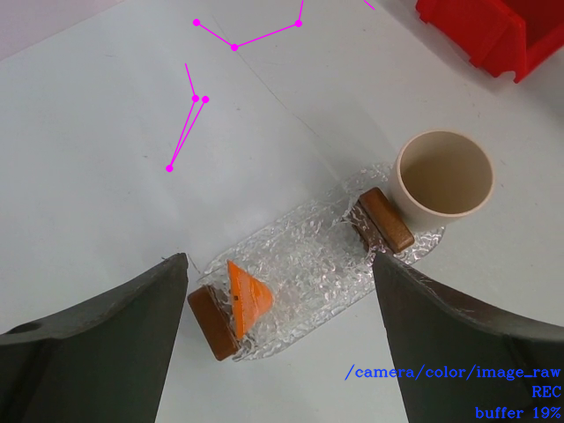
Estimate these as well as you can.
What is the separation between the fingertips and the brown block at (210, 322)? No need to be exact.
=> The brown block at (210, 322) lies roughly 152 mm from the fingertips.
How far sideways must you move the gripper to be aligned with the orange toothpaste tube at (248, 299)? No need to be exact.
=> Laterally, the orange toothpaste tube at (248, 299) lies away from the gripper tips by 21 mm to the left.
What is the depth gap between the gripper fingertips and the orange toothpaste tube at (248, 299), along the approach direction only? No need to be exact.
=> The orange toothpaste tube at (248, 299) lies ahead of the gripper tips, along the gripper axis, by 16 mm.
